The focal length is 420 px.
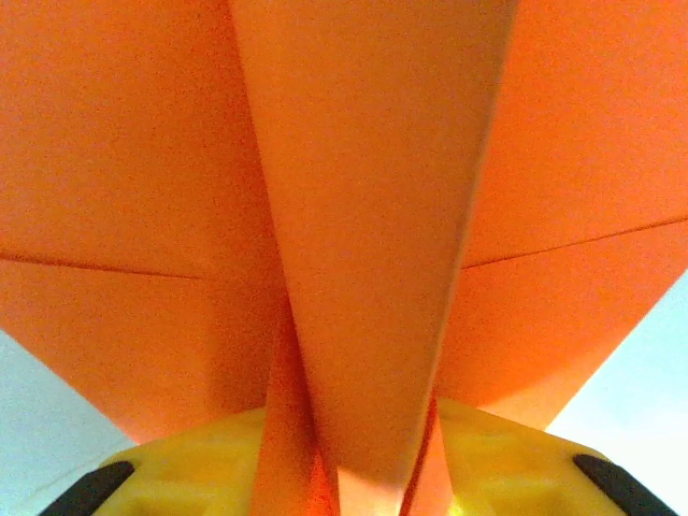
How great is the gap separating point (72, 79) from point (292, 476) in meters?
0.075

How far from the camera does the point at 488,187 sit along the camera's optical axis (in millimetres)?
77

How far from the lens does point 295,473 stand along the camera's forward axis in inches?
3.08

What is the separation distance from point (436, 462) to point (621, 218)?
0.061 meters

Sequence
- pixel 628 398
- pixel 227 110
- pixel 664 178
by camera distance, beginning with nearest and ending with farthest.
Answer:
1. pixel 227 110
2. pixel 664 178
3. pixel 628 398

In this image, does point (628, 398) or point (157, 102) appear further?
point (628, 398)

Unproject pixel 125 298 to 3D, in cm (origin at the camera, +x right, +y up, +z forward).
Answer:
(-4.0, -0.7, 7.7)

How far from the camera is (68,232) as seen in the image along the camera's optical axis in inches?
2.81

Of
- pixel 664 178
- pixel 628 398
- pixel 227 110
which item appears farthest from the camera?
pixel 628 398

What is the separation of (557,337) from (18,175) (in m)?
0.105

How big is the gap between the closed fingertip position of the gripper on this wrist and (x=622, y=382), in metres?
0.070

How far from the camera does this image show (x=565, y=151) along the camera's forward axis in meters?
0.077

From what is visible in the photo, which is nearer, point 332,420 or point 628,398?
point 332,420

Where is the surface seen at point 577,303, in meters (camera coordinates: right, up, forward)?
(0.050, -0.010, 0.089)

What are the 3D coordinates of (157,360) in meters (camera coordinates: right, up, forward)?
(-0.036, -0.020, 0.081)

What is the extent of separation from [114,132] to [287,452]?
6.0 cm

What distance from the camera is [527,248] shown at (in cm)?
8.3

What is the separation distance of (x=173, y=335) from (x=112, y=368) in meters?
0.014

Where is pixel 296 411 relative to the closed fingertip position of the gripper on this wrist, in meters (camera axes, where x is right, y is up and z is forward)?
(-0.010, 0.007, -0.016)

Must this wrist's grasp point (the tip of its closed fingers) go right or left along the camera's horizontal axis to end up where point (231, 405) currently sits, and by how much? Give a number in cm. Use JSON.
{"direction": "left", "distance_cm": 2.5}

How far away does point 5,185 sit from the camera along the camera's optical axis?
0.220 ft

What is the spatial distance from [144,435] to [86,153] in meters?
0.057

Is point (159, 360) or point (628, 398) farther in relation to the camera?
point (628, 398)

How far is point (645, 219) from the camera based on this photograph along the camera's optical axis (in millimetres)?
86

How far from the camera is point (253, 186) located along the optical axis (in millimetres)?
69

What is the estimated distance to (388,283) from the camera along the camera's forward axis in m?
0.060
